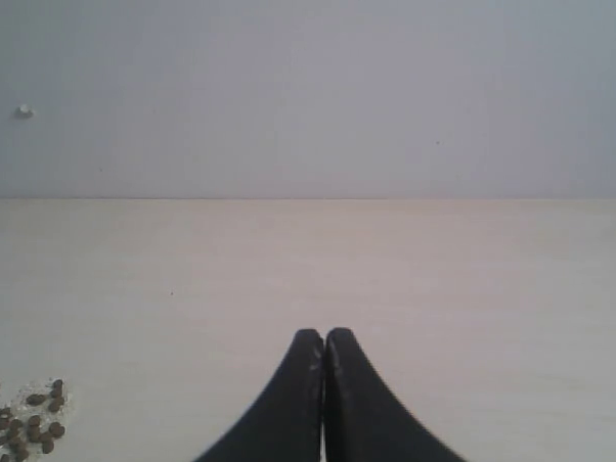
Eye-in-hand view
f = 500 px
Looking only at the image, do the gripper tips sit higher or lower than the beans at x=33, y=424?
higher

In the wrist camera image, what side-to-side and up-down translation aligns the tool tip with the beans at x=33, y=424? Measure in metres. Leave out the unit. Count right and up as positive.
(-0.201, -0.186)

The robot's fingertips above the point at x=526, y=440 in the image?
yes

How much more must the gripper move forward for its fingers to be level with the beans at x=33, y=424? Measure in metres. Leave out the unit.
0.189

